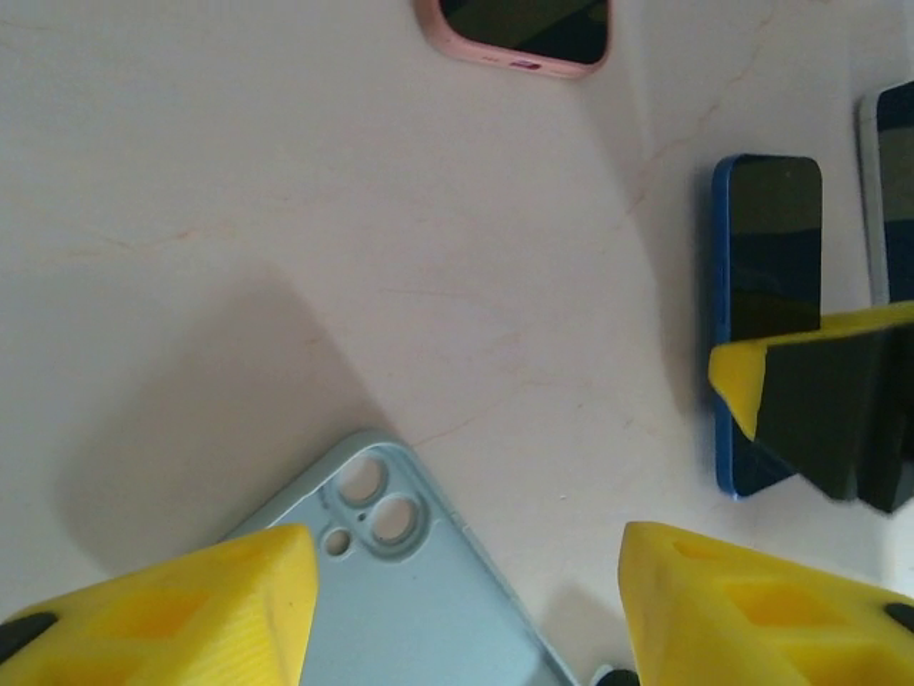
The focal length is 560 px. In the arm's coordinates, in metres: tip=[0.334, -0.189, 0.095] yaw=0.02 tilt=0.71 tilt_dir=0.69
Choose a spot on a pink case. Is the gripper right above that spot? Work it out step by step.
Pink case: pixel (443, 36)
Spot straight below the gripper: (318, 463)
Offset right in the image ≈ 0.038 m
Offset up in the image ≈ 0.123 m
Image right, in the arm's axes = (cos(yaw), sin(yaw)) = (cos(0.02), sin(0.02)) = (1.000, 0.020)
Image up, in the arm's axes = (-sin(yaw), cos(yaw)) = (-0.020, 1.000)
Move = offset right × image right + offset up × image up = 0.038 × (1.000, 0.020) + 0.123 × (-0.020, 1.000) = (0.036, 0.124) m
New position = tip + move = (0.334, -0.189) + (0.036, 0.124) = (0.370, -0.065) m
Length of the move = √(0.036² + 0.124²) = 0.129 m
Lined up (within 0.02 m)? 0.129 ≥ 0.02, so no
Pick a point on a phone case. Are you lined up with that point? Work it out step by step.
Phone case: pixel (417, 610)
Spot straight below the gripper: (318, 463)
Offset right in the image ≈ 0.034 m
Offset up in the image ≈ -0.055 m
Image right, in the arm's axes = (cos(yaw), sin(yaw)) = (cos(0.02), sin(0.02)) = (1.000, 0.020)
Image up, in the arm's axes = (-sin(yaw), cos(yaw)) = (-0.020, 1.000)
Move = offset right × image right + offset up × image up = 0.034 × (1.000, 0.020) + (-0.055) × (-0.020, 1.000) = (0.035, -0.054) m
New position = tip + move = (0.334, -0.189) + (0.035, -0.054) = (0.369, -0.243) m
Length of the move = √(0.035² + (-0.054)²) = 0.064 m
Lined up (within 0.02 m)? 0.064 ≥ 0.02, so no
